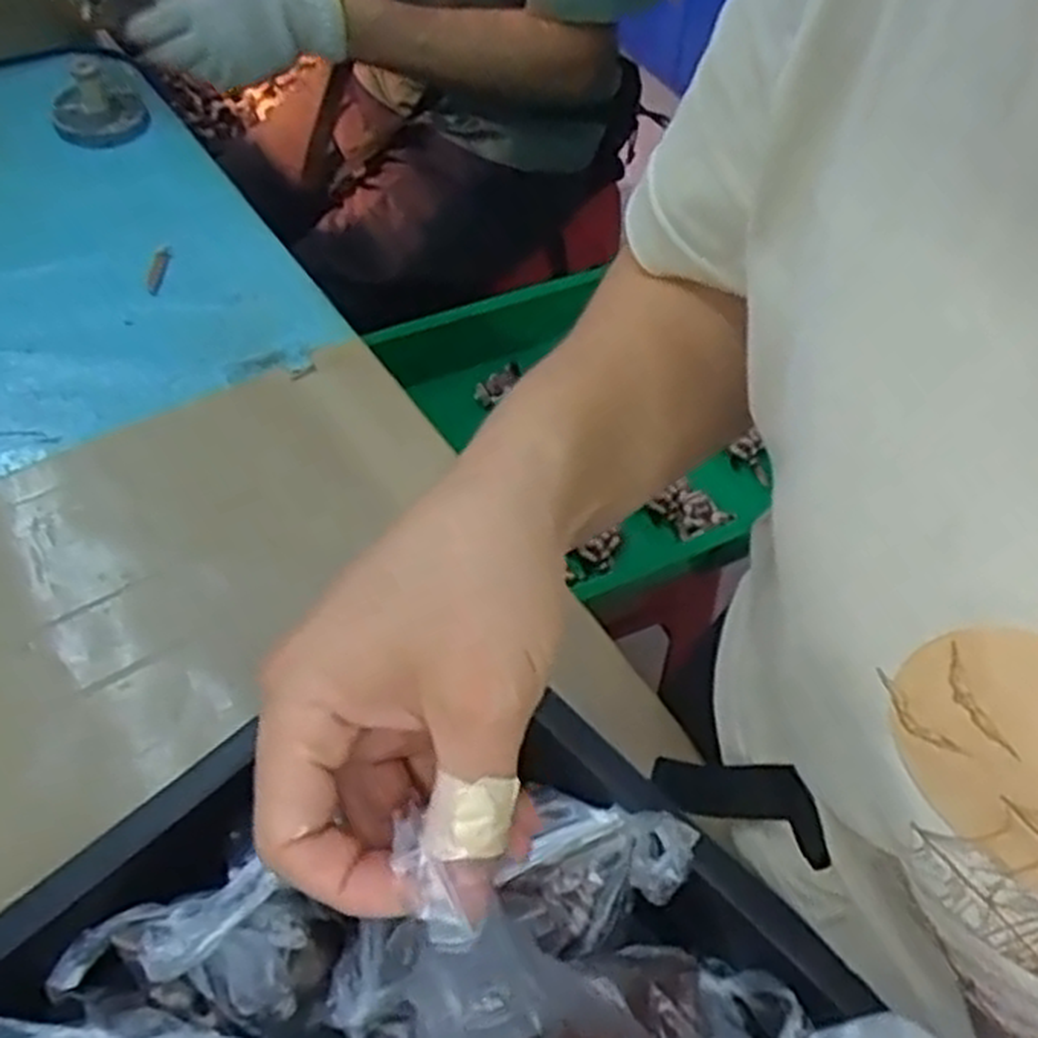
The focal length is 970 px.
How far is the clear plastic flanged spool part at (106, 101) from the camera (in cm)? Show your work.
Endpoints: (51, 113), (149, 113)
True size ≈ 8.4 cm
Apparent size = 149 - 51 = 98 px
Distance = focal length · true size / apparent size = 970 · 8.4 / 98 = 83.1 cm
